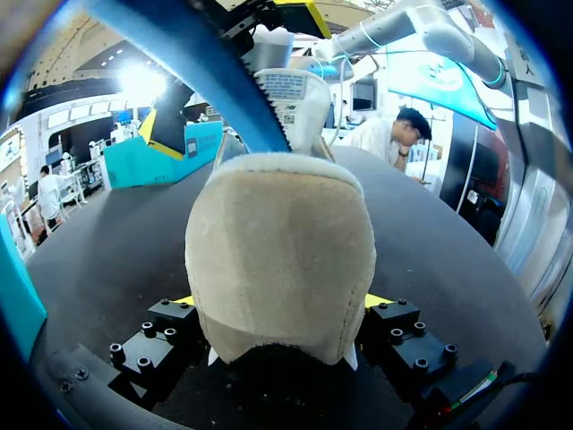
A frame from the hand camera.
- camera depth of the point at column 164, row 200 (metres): 0.319
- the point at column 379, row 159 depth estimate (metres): 0.663
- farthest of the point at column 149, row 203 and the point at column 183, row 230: point at column 149, row 203
